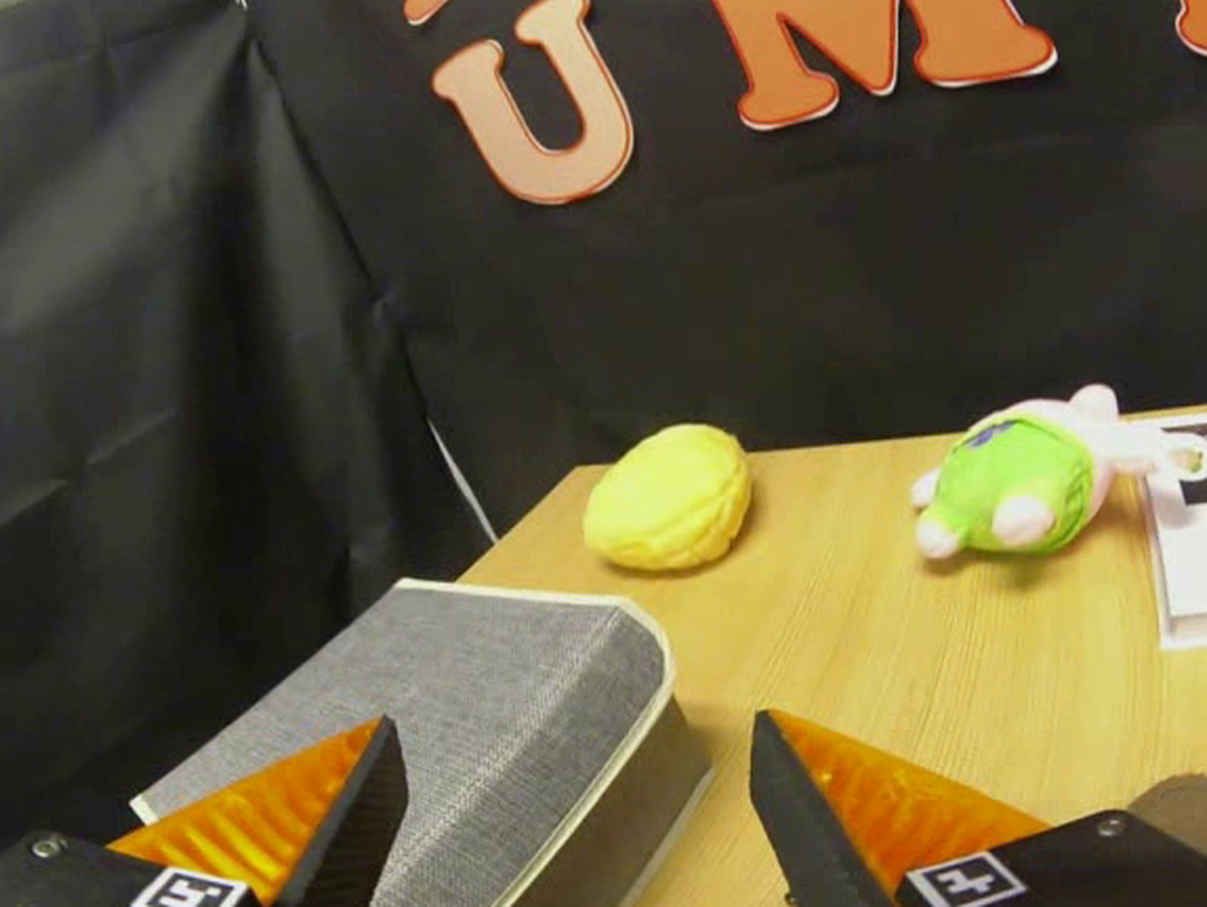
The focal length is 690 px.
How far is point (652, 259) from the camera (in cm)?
87.2
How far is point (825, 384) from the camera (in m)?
0.826
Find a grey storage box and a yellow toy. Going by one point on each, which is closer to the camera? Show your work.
Grey storage box: at (522, 678), depth ~ 29.2 cm
Yellow toy: at (671, 499), depth ~ 60.6 cm
Comparison: 29.2 < 60.6
Closer to the camera: grey storage box
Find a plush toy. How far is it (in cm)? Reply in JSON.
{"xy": [1008, 499], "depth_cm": 39.9}
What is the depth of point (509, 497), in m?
1.259
